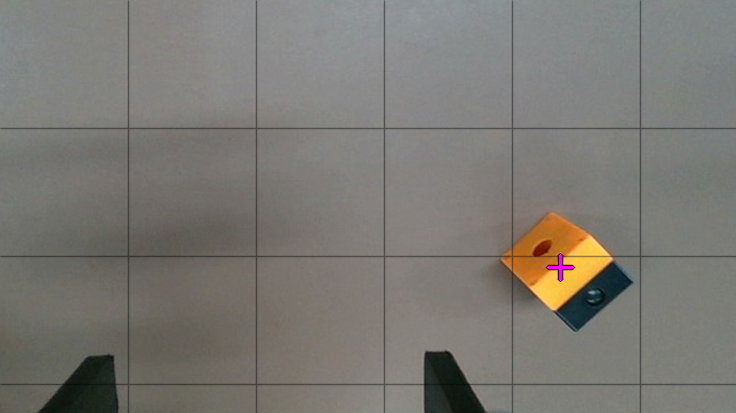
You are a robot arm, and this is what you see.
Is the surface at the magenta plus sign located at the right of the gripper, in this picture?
yes
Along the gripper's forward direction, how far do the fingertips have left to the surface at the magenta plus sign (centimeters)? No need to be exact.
The surface at the magenta plus sign: 30 centimeters.
